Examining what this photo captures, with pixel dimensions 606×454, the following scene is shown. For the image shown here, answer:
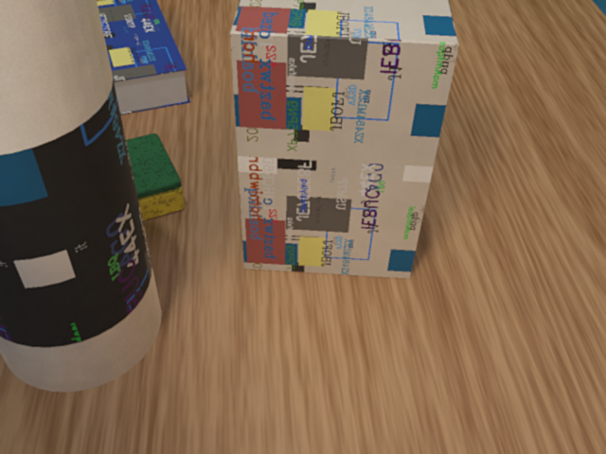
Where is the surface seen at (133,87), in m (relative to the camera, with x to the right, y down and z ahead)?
(-0.131, -0.108, 0.504)

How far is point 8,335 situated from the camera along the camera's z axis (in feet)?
1.01

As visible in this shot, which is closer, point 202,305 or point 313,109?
point 313,109

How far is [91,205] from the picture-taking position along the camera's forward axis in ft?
0.88

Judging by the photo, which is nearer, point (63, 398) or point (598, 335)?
point (63, 398)

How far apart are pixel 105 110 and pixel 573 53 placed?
1.598 ft

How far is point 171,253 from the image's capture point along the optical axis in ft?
1.35

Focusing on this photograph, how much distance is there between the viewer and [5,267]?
0.888 ft

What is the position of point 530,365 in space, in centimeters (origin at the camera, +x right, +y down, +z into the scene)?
(12.5, 7.6, 35.8)

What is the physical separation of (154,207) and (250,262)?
78 mm

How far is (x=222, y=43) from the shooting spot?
1.966 feet

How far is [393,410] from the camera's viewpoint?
1.104 ft

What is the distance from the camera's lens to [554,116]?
528 millimetres

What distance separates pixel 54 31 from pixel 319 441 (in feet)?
0.72

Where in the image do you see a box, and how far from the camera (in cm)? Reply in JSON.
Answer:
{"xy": [338, 130], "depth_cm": 32.5}

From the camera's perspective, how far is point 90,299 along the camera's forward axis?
29.9 cm

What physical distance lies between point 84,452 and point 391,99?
0.23 m

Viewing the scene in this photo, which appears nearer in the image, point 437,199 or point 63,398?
point 63,398
